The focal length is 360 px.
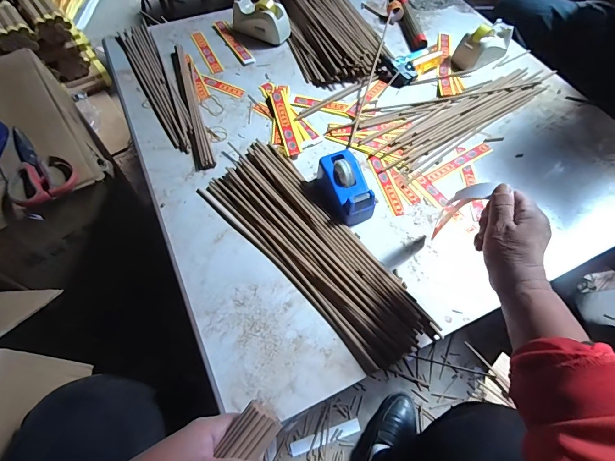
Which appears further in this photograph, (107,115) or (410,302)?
(107,115)

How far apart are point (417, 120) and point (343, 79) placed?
0.516ft

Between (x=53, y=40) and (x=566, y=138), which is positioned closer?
(x=566, y=138)

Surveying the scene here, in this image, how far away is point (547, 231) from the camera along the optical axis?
332mm

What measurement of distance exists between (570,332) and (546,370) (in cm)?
4.2

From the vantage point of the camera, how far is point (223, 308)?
448 millimetres

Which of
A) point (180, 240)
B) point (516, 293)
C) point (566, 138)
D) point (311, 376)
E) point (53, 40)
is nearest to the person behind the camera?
point (516, 293)

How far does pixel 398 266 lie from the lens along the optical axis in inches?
19.00

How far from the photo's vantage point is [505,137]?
0.61m

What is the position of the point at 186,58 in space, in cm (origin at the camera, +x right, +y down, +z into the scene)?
(-23.3, -33.2, 68.5)

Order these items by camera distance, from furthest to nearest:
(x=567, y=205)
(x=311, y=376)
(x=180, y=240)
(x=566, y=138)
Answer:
(x=566, y=138) > (x=567, y=205) > (x=180, y=240) > (x=311, y=376)

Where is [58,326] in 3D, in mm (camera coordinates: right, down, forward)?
(-506, 196, 721)

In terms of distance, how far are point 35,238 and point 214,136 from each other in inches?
13.60

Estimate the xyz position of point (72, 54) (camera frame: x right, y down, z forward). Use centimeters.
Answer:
(-72.7, -54.6, 110.0)

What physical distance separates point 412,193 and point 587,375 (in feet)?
1.08

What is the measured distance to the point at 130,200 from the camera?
75.8 cm

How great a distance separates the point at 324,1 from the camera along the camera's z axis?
0.77 metres

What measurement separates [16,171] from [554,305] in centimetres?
73.9

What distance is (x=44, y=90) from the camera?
68.1 centimetres

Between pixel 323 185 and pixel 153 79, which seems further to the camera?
pixel 153 79

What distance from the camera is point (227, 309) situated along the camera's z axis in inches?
17.65

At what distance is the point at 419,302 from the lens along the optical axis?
46.1 centimetres

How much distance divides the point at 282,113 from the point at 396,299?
0.37 m
